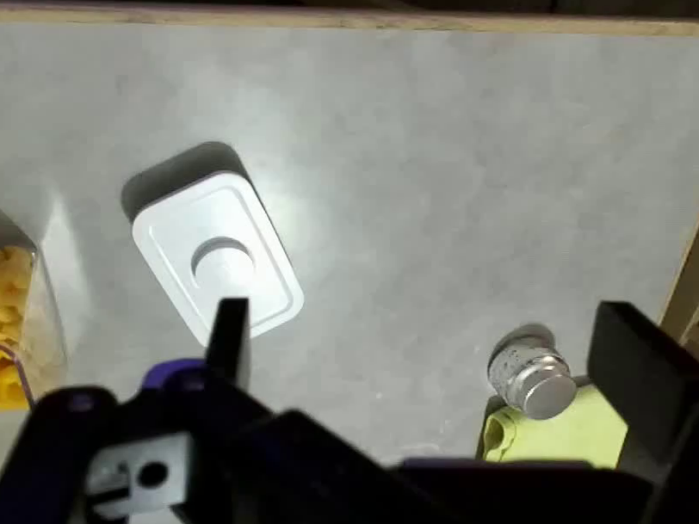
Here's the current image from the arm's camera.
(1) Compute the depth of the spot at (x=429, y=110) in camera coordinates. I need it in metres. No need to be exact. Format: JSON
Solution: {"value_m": 0.55}
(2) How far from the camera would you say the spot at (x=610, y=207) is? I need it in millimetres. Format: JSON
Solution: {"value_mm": 666}
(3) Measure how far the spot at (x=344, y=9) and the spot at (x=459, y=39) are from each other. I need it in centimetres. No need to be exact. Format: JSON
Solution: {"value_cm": 10}
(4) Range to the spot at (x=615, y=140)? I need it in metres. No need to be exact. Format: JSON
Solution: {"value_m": 0.62}
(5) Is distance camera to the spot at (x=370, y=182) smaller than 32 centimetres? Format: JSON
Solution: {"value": false}
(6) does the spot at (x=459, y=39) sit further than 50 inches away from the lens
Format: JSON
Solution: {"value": false}
